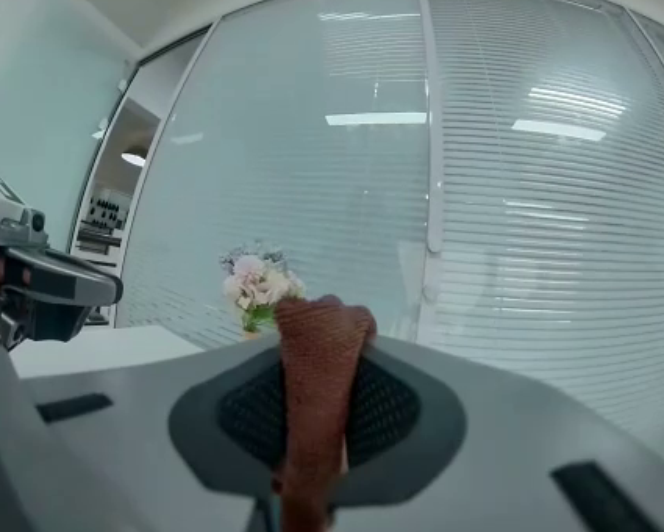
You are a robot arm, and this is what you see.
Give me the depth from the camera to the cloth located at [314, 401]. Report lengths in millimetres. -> 91 millimetres from the camera.
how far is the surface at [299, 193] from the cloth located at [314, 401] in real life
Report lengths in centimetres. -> 56.7 centimetres
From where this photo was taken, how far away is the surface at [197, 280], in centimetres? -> That's 68.0 centimetres.
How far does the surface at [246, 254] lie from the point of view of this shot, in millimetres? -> It's roughly 461 millimetres from the lens.
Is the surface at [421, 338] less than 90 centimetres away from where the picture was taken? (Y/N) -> Y
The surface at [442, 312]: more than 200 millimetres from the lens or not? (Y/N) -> Y
